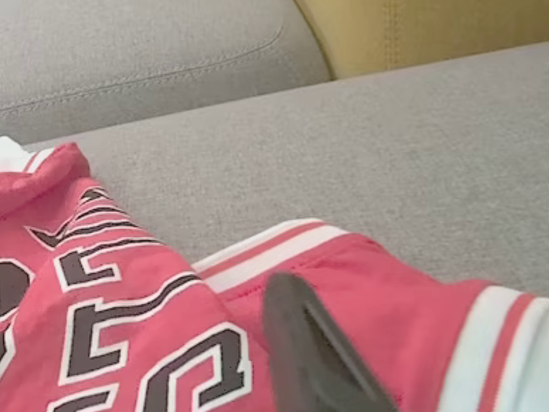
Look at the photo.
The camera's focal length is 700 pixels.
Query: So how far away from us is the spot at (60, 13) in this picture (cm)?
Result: 66.8 cm
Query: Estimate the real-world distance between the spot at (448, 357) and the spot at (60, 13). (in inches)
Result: 22.9 in
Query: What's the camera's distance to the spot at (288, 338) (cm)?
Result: 9.5 cm
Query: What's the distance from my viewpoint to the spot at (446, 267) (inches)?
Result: 10.8 in
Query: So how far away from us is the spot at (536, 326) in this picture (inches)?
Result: 8.2 in
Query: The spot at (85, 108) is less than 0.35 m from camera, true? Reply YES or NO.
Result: NO
